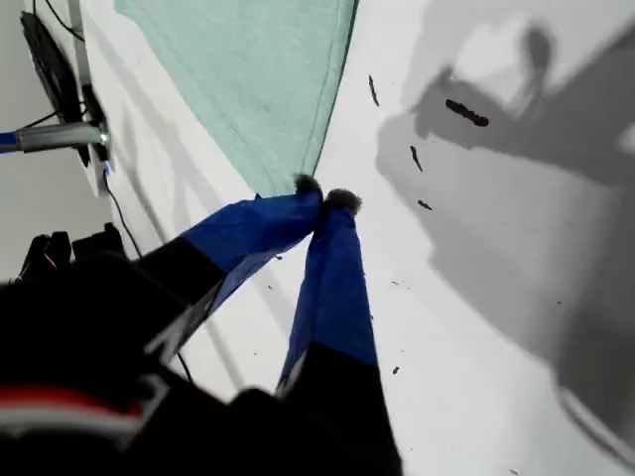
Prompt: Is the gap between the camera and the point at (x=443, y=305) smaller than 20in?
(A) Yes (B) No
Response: (A)

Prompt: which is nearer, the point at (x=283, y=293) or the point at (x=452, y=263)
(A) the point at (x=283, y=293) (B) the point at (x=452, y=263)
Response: (B)

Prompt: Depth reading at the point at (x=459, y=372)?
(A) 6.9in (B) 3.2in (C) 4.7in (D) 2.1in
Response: (A)

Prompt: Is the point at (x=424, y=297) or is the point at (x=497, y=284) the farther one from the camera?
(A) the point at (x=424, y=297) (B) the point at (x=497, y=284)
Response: (A)

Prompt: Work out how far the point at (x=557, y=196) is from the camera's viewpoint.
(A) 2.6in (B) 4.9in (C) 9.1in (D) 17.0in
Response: (B)

